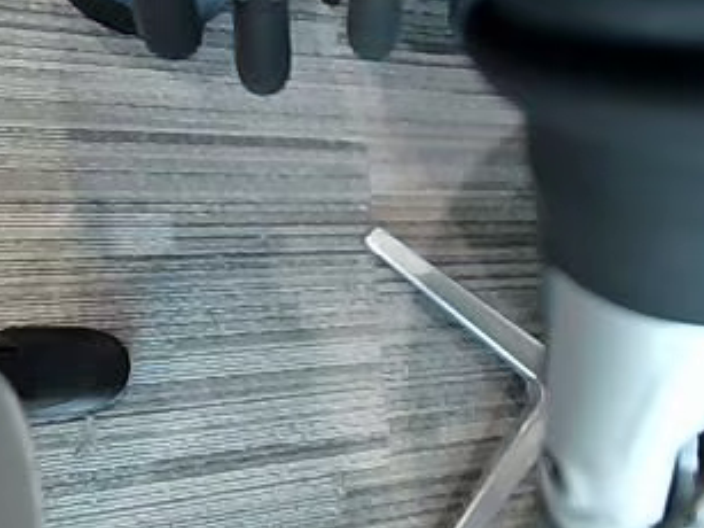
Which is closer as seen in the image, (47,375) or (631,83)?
(631,83)

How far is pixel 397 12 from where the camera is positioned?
0.523 ft

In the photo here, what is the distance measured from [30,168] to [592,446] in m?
0.55

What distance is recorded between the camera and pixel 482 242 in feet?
2.29

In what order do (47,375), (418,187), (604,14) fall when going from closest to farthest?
1. (604,14)
2. (47,375)
3. (418,187)

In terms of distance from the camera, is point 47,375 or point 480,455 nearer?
point 47,375

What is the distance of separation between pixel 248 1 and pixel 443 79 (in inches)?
22.11

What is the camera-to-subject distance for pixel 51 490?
53.6cm

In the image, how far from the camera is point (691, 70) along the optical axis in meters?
0.05

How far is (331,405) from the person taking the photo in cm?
62.5

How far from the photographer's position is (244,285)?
601 millimetres

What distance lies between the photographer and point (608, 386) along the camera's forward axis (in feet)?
0.22

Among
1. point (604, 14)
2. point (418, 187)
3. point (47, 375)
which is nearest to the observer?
point (604, 14)

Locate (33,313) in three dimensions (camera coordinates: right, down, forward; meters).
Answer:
(-0.244, 0.036, 0.533)

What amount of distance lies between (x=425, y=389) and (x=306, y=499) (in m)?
0.14

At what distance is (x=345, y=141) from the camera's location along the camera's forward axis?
647mm

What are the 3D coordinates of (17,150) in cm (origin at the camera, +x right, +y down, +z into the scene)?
(-26.2, -9.0, 53.4)

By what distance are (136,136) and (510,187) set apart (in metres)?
0.38

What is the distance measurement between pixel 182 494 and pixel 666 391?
1.839 feet

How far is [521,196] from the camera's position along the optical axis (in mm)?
720

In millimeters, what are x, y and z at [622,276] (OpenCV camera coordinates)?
(24, 1, 63)

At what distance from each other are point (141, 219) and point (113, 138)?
7.0 centimetres

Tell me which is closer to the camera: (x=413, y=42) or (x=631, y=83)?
(x=631, y=83)
